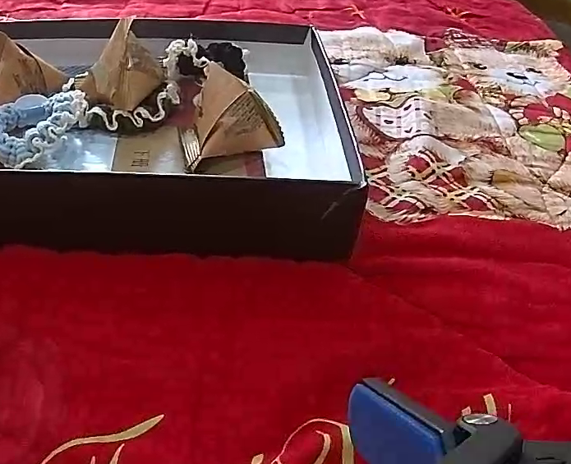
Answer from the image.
Comparing the shallow black box located at column 61, row 218 with the spot at pixel column 455, row 407, the nearer to the camera is the spot at pixel column 455, row 407.
From the spot at pixel column 323, row 460 to the shallow black box located at column 61, row 218 it is 15 cm.
In the depth comparison of the spot at pixel column 289, row 387 and the spot at pixel column 459, row 139, the closer one is the spot at pixel column 289, row 387.
The distance between the lens and the spot at pixel column 323, row 460 is 19 cm.
